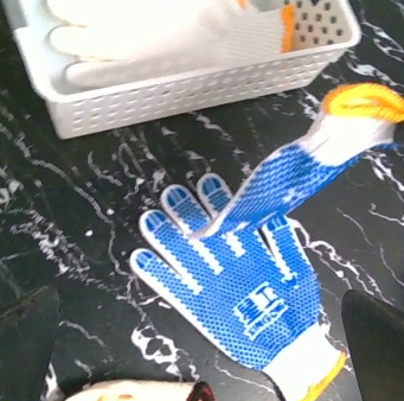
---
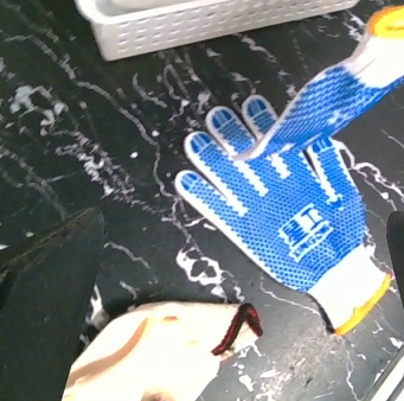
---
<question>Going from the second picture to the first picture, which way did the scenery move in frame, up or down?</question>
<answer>down</answer>
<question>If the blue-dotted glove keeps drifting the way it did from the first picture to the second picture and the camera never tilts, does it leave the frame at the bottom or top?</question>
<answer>top</answer>
